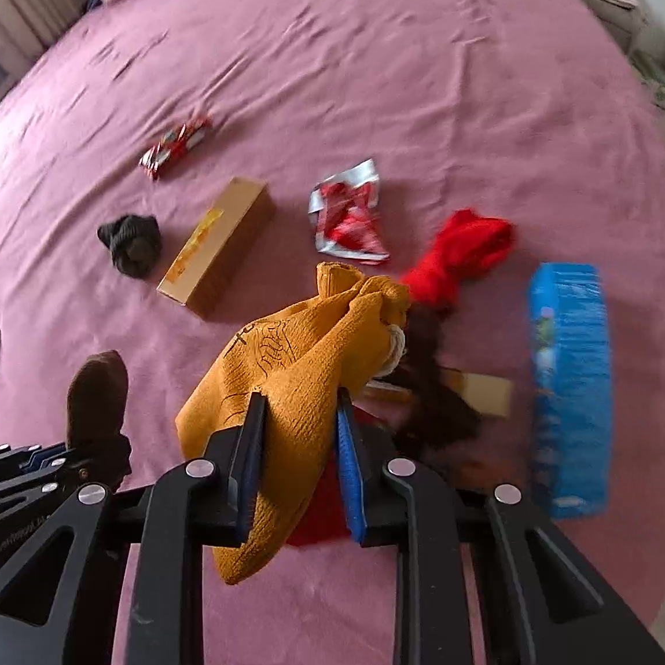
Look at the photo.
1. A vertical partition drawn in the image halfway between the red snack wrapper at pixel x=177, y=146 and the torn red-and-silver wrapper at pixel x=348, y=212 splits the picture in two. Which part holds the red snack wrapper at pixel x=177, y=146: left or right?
Left
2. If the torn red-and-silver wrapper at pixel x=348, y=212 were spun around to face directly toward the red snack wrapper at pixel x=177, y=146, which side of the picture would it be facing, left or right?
Left
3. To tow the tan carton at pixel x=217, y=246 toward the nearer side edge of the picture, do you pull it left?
Yes
